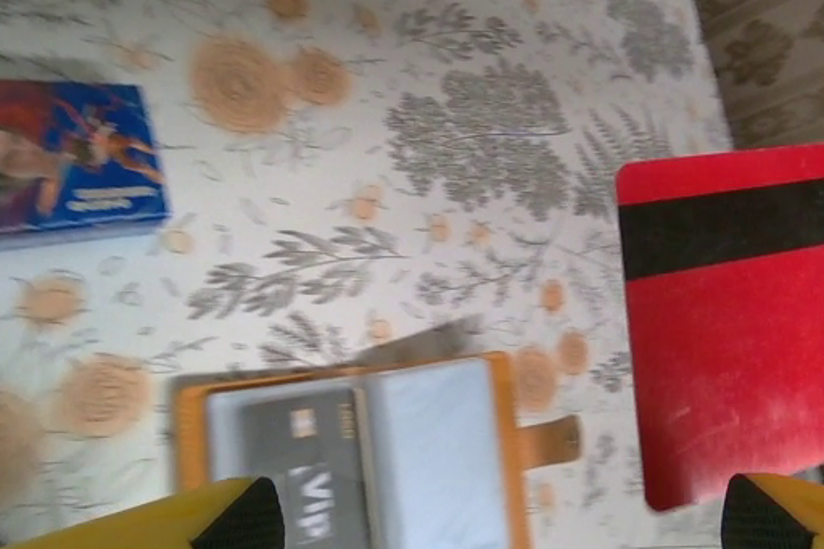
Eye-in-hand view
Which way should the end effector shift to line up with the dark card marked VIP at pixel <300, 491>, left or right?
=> left
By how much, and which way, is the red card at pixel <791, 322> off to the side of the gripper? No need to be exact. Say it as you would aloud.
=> two inches to the right
